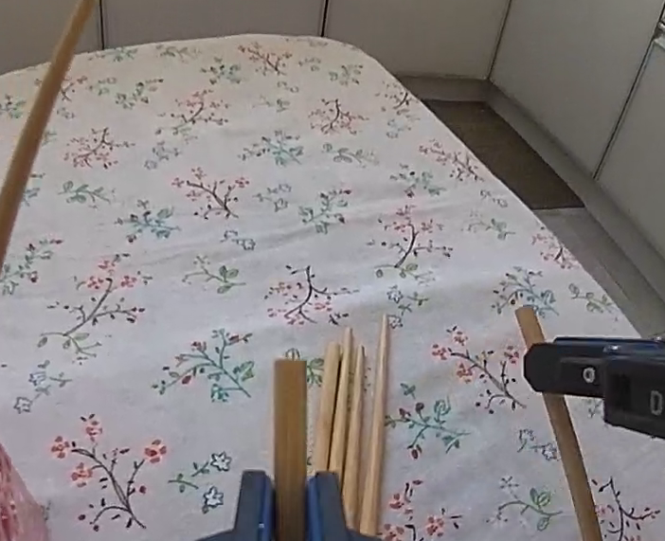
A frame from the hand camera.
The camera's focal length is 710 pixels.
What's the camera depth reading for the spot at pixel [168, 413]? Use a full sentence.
From where the picture was taken, the spot at pixel [168, 413] is about 25.1 centimeters away.

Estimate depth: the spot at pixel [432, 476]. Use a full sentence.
From the look of it, the spot at pixel [432, 476] is 25.1 centimeters from the camera.

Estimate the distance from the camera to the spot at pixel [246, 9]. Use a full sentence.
In this image, the depth of the spot at pixel [246, 9] is roughly 92.3 centimeters.

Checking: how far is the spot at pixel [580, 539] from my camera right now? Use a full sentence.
Seen from the camera, the spot at pixel [580, 539] lies at a depth of 23.6 centimeters.

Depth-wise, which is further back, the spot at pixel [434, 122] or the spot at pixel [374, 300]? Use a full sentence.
Of the spot at pixel [434, 122] and the spot at pixel [374, 300], the one farther from the camera is the spot at pixel [434, 122].

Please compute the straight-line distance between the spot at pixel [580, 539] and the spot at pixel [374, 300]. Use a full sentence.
The spot at pixel [580, 539] and the spot at pixel [374, 300] sit about 16.7 centimeters from each other.

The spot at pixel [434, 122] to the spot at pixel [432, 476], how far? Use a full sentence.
The actual distance between the spot at pixel [434, 122] and the spot at pixel [432, 476] is close to 33.5 centimeters.

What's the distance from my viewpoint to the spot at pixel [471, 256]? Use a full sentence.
The spot at pixel [471, 256] appears at a camera distance of 36.9 centimeters.

